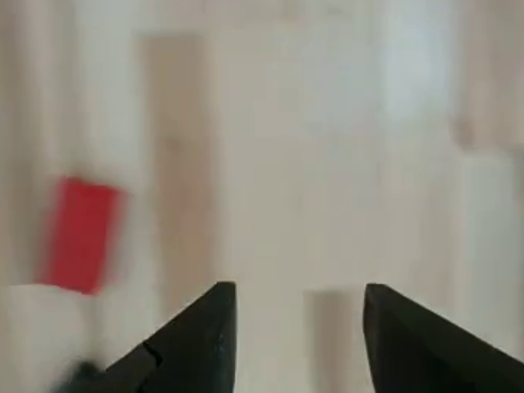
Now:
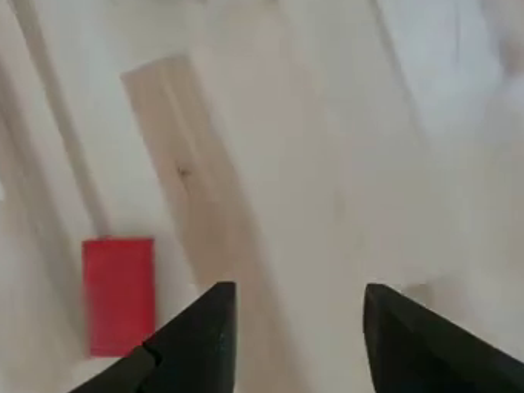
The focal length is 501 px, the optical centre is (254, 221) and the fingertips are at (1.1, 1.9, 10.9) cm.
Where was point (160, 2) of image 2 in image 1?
out of view
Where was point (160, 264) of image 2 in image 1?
[129, 217]
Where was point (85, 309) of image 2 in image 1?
[47, 240]
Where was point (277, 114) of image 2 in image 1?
[268, 116]
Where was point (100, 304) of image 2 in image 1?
[62, 241]
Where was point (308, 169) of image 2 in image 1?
[280, 171]
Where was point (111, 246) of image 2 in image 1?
[89, 189]
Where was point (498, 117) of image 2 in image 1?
[439, 176]
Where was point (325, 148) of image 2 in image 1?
[299, 157]
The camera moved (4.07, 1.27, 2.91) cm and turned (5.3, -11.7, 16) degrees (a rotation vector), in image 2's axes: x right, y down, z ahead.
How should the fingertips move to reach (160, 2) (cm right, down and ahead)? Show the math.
In image 1: out of view, so can't triangulate
Estimated depth ≈ 25.2 cm
Right of the camera = (x - centre x) · depth / focal length = (160 - 254) · 25.2 / 501 = -4.7 cm
Down from the camera = (y - centre y) · depth / focal length = (2 - 221) · 25.2 / 501 = -11.0 cm
From the fingertips = (right, down, depth) - fingertips = (-4.7, -11.0, 25.2) - (1.1, 1.9, 10.9) = (-5.8, -12.9, 14.3) cm
Is that point where the fingertips would close? no
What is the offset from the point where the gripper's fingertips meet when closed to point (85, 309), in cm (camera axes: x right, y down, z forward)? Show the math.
In image 1: (47, 240)
Lens distortion: small
Without the rotation = (47, 240) rotated by (-5.3, 11.7, -16) degrees = (175, 324)
Parallax in x = 175 - 85 = 90 px
Pixels from centre = 175 - 254 = -79 px
Depth = (focal length · move right - pixels from centre · move ahead) / parallax = (501 · 4.07 - (-79) · 2.91) / 90 = (2039.07 - (-229.89)) / 90 = 2268.96 / 90 = 25.2 cm
Right of the camera = (x - centre x) · depth / focal length = (85 - 254) · 25.2 / 501 = -8.5 cm
Down from the camera = (y - centre y) · depth / focal length = (309 - 221) · 25.2 / 501 = 4.4 cm
From the fingertips = (right, down, depth) - fingertips = (-8.5, 4.4, 25.2) - (1.1, 1.9, 10.9) = (-9.6, 2.5, 14.3) cm
Is that point where the fingertips would close? no
